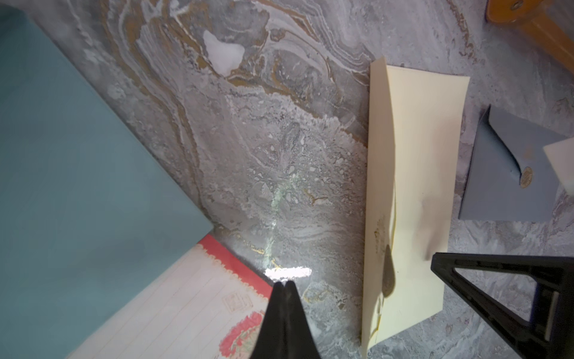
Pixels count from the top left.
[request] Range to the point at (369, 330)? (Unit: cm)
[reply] 17.1 centimeters
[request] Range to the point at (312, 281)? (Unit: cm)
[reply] 14.9 centimeters
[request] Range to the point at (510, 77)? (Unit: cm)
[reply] 21.0 centimeters
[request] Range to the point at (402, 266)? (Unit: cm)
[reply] 18.5 centimeters
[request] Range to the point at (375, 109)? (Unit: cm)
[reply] 14.2 centimeters
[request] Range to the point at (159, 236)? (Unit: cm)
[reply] 10.4 centimeters
